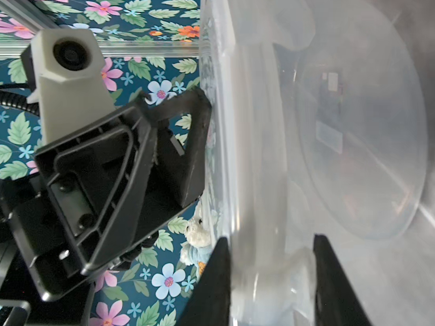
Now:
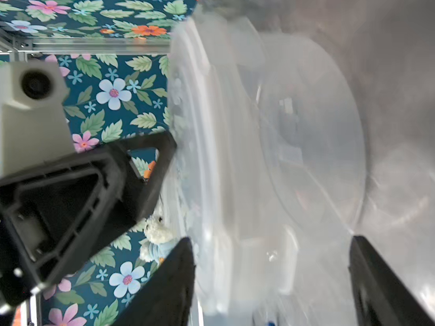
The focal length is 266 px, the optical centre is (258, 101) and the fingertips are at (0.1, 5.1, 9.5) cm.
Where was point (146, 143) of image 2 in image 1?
[178, 105]
